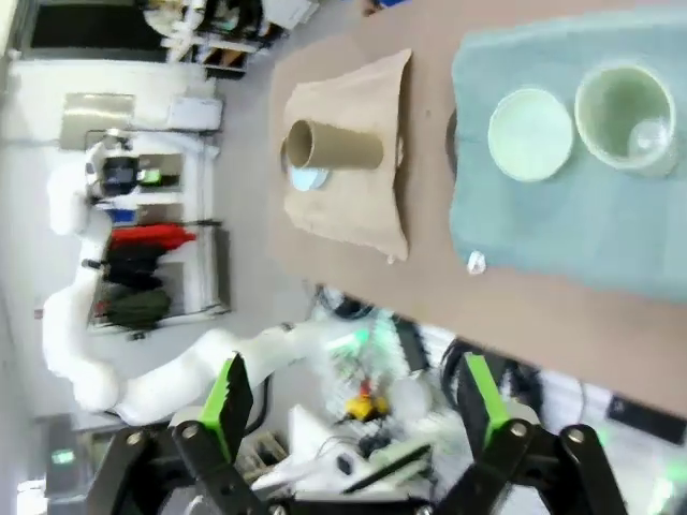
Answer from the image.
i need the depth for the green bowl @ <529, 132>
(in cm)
41 centimetres.

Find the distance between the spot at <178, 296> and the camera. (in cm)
404 centimetres.

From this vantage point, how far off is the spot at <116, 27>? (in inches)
120 inches.

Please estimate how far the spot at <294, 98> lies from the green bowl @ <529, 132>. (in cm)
64 centimetres.

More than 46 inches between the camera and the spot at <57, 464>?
Yes.

